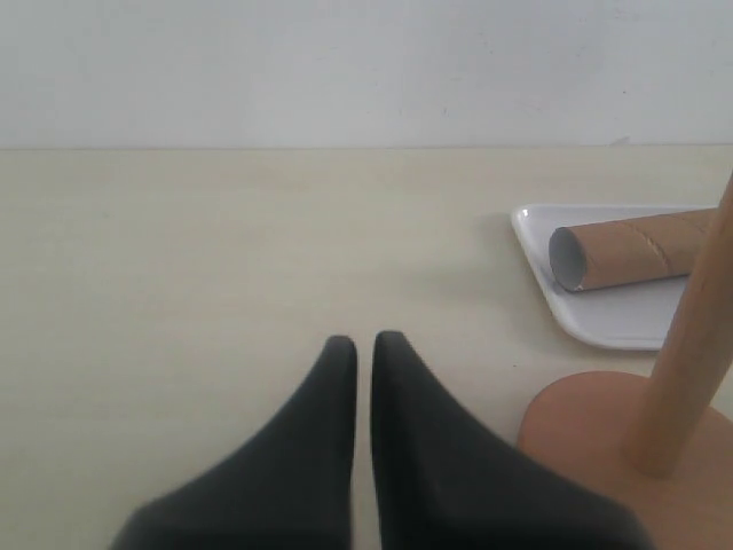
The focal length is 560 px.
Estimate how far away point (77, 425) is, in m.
0.338
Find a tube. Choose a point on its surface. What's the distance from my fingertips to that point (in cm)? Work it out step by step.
Where the fingertips would meet: pixel (372, 399), depth: about 12.0 cm
Tube: pixel (641, 245), depth: about 42.6 cm
Ahead = object depth - fingertip depth = 42.6 - 12.0 = 30.6 cm
Right of the fingertips: about 20.6 cm
Down from the fingertips: about -3.5 cm
Straight-line distance = sqrt(ahead^2 + right^2 + down^2) = sqrt(30.6^2 + 20.6^2 + (-3.5)^2) = 37.1 cm
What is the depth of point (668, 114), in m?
0.686
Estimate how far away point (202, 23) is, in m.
0.612
